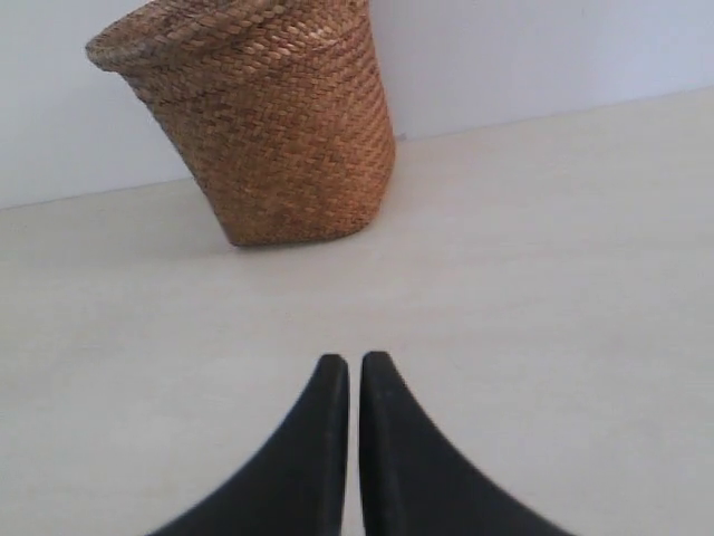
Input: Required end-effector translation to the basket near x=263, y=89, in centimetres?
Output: left by 6.8 cm; up by 3.5 cm; forward by 34.7 cm
